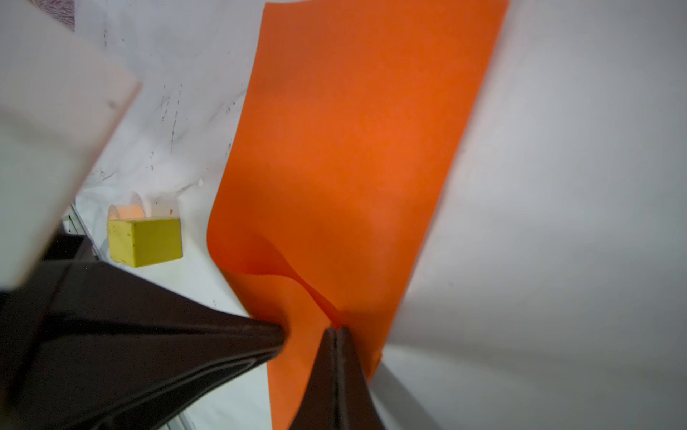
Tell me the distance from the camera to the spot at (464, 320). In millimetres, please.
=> It's about 72 mm away.
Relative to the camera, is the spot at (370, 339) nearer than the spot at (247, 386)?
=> Yep
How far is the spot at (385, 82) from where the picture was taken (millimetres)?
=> Its depth is about 79 mm.
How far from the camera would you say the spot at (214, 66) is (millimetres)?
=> The camera is 143 mm from the spot at (214, 66).
